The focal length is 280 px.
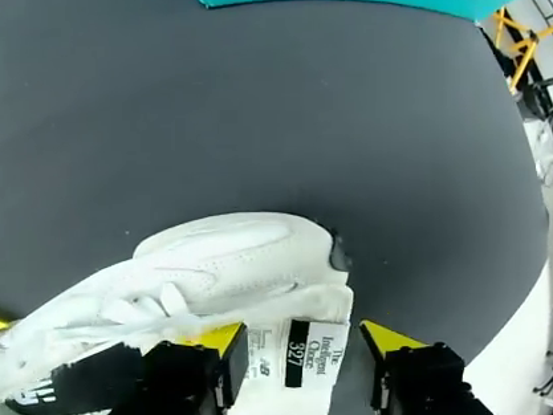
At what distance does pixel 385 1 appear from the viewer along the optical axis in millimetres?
225

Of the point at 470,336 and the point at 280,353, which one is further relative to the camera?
the point at 470,336

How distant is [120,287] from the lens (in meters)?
0.140

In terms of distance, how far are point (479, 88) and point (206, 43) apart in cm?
30.7

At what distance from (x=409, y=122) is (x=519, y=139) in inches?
8.77

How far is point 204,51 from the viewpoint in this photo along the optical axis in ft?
0.599

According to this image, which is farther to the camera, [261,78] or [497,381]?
[497,381]

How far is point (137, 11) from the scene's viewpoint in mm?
171

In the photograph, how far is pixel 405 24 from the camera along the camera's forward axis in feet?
0.763

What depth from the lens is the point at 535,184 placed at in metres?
0.277

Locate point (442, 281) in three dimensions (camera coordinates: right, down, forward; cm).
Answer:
(14.9, 6.6, 21.6)

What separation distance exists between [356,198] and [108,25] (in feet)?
0.820

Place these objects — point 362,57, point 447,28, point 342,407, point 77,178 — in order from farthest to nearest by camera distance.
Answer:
point 447,28, point 362,57, point 342,407, point 77,178

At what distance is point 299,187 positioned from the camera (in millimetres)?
191

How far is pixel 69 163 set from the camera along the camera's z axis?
0.156 m

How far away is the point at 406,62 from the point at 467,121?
9.3cm

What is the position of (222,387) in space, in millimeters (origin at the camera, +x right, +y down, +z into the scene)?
(-19, 57, 75)
